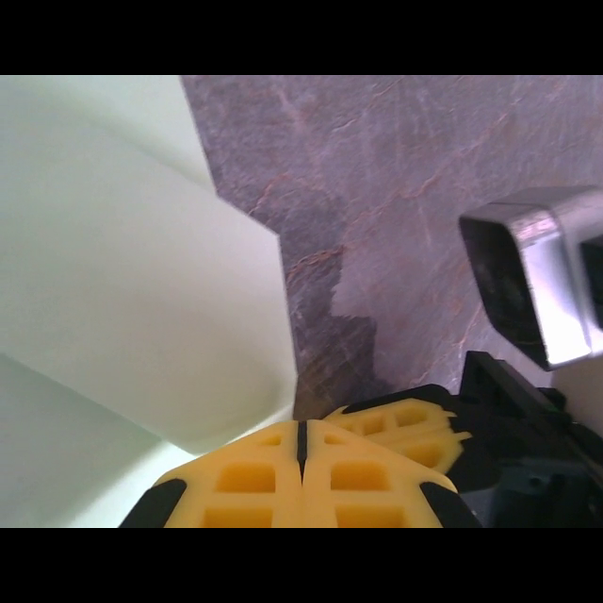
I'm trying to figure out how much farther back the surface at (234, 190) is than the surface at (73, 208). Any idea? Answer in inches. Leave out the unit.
0.9
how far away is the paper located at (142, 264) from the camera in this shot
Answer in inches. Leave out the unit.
3.3
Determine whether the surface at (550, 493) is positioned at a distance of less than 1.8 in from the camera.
nope
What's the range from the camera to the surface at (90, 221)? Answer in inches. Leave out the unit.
2.9
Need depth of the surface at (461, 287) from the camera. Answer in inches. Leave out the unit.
7.5
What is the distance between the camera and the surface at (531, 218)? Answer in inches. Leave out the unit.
3.3
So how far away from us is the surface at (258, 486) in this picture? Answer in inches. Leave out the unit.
2.9
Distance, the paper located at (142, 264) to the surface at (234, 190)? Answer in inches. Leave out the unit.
1.2
